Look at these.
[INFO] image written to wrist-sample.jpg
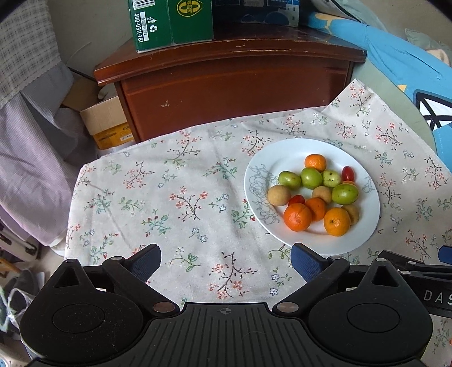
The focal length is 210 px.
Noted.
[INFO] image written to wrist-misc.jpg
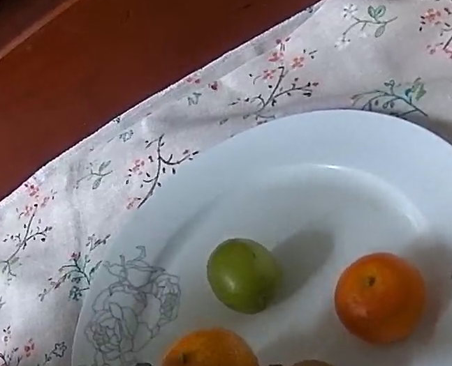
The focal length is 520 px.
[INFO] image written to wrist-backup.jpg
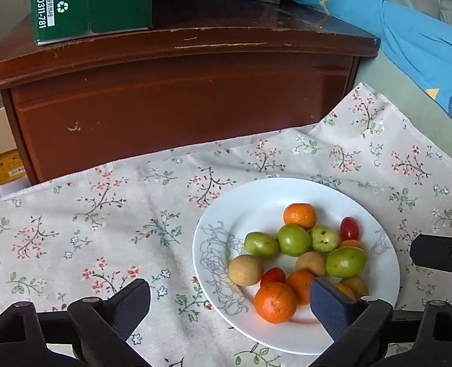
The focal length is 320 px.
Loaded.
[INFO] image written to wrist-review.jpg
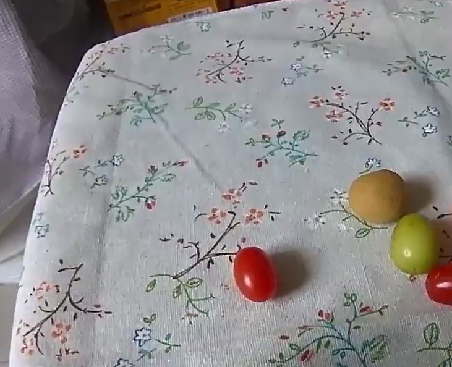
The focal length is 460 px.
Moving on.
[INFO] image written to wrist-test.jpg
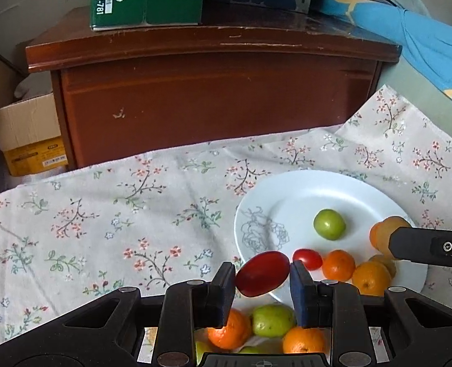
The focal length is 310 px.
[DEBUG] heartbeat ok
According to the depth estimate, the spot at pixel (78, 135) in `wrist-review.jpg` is 31.3 centimetres from the camera.
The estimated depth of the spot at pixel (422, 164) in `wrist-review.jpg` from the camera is 24.6 centimetres.
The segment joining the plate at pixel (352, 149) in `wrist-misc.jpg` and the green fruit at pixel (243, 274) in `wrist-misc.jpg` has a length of 8.2 centimetres.
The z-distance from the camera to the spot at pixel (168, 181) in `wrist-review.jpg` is 27.0 centimetres.
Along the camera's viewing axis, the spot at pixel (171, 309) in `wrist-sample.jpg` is 6.0 centimetres out.
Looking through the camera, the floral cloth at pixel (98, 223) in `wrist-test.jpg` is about 30.1 centimetres away.
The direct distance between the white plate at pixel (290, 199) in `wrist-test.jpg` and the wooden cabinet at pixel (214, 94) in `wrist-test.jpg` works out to 15.2 centimetres.
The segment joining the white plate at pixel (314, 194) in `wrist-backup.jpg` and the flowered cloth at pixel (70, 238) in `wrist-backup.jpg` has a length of 26.8 centimetres.
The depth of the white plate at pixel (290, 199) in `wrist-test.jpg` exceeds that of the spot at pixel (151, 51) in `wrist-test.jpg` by 5.0 centimetres.
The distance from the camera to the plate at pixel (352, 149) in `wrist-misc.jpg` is 24.0 centimetres.
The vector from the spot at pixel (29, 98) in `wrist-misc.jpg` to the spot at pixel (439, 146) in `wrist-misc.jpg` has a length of 26.6 centimetres.
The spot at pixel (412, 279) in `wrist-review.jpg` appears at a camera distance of 20.2 centimetres.
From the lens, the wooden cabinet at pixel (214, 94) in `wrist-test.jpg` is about 36.2 centimetres away.
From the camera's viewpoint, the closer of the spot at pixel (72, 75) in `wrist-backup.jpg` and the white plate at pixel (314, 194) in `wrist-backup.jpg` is the spot at pixel (72, 75) in `wrist-backup.jpg`.
